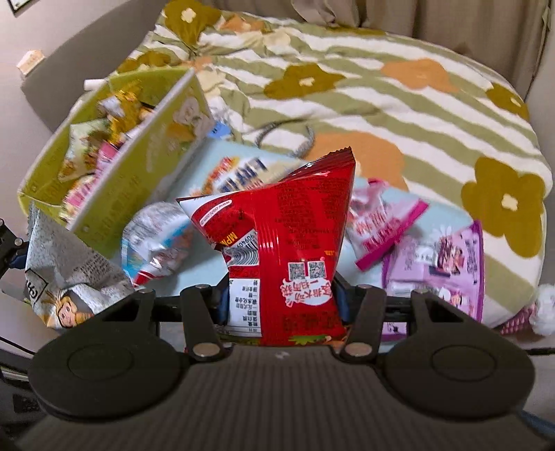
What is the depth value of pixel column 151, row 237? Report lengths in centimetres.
About 24.0 centimetres from the camera.

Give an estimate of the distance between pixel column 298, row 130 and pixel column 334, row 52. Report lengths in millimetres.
I'd say 455 millimetres.

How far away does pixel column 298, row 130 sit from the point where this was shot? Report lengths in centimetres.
64.3 centimetres or so.

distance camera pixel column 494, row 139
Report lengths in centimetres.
Around 51.9 centimetres.

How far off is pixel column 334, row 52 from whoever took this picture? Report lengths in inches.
It's about 32.2 inches away.

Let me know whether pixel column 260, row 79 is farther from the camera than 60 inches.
no

